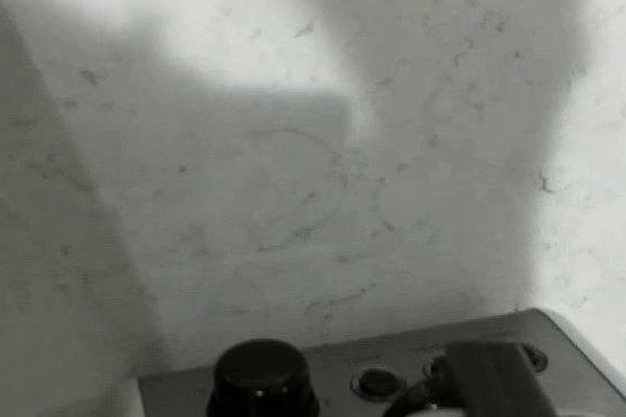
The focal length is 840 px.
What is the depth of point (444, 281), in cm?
28.5
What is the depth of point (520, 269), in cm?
29.3
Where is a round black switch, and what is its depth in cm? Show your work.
Pixel: (264, 403)
Edge pixels: (212, 394), (314, 394)
Size in pixels = 314 - 212 = 102 px
Actual size ≈ 2.7 cm
Depth = focal length * actual size / size in pixels = 840 * 2.7 / 102 = 22.2 cm
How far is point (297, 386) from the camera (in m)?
0.217
